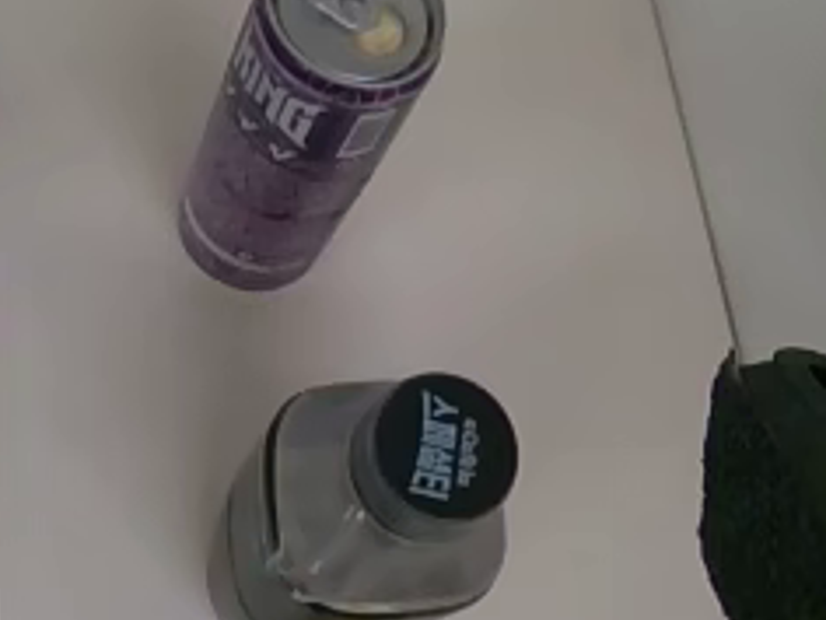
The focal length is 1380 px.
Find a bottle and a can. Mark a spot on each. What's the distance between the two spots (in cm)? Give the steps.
Bottle: pixel (358, 534), depth ≈ 35.6 cm
Can: pixel (337, 54), depth ≈ 39.4 cm
Gap in the image plane ≈ 13.1 cm
Depth gap = 39.4 - 35.6 = 3.8 cm
Straight-line distance = √(gap in the image plane² + depth gap²) = √(13.1² + 3.8²) = 13.6 cm
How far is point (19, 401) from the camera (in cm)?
48.4
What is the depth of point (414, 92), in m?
0.41
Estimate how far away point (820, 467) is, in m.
0.09
